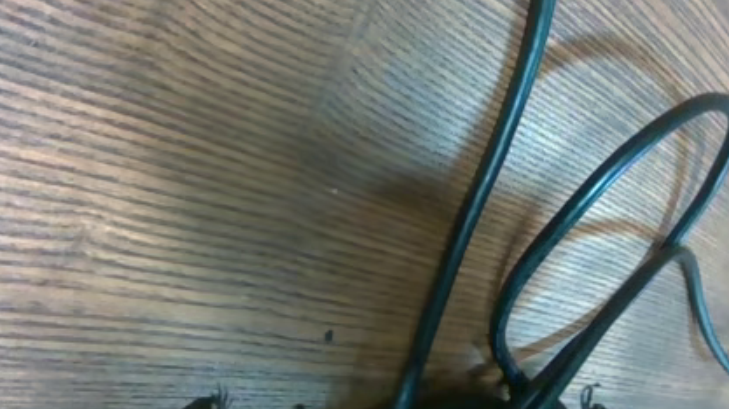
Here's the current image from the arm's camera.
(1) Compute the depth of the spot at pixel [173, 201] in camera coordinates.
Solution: Maybe 120 mm.
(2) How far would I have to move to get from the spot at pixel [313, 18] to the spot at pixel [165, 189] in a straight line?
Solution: Straight line: 46 mm.
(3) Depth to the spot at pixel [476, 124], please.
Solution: The spot at pixel [476, 124] sits about 153 mm away.
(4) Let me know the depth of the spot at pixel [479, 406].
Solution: Looks like 197 mm.
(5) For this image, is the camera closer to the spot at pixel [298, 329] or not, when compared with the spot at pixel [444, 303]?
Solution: yes
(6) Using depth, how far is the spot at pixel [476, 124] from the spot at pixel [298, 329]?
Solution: Just about 72 mm.
